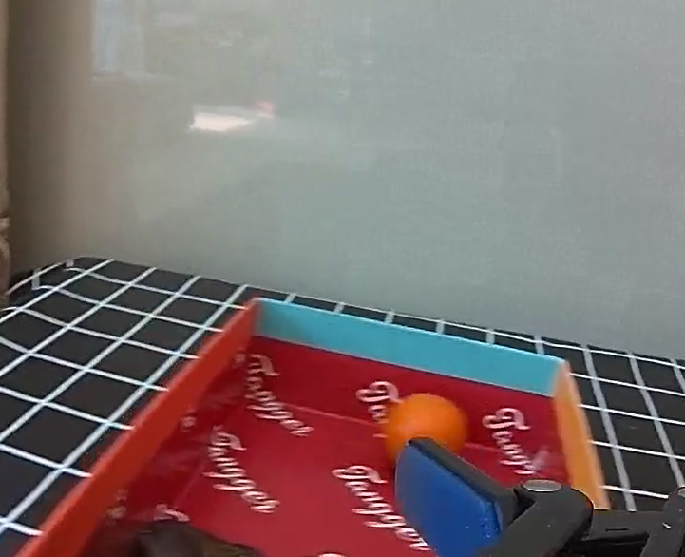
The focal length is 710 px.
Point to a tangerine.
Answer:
[425,424]

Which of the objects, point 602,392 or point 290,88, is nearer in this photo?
point 602,392

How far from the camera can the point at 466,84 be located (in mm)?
520

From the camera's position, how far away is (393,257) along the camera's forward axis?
0.56m

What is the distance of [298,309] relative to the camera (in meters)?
0.35

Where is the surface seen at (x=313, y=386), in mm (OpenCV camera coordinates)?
(-14, 55, 362)

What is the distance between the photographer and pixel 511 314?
0.56 m

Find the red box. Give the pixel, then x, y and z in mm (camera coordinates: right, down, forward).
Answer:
[410,346], at (34, 33, 348)

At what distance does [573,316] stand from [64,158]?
0.45 m

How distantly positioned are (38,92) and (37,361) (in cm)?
31.0

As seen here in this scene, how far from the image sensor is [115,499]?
0.691 feet

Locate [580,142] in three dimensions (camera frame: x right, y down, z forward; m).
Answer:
(0.186, -0.102, 0.517)

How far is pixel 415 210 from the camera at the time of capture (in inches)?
21.75

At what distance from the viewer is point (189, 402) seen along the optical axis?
0.28 m

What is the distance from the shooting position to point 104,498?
201 mm

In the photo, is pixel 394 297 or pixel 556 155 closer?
pixel 556 155

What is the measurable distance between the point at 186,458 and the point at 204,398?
2.7cm

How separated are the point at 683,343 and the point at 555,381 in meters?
0.28

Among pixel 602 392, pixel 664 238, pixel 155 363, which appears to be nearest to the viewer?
pixel 155 363
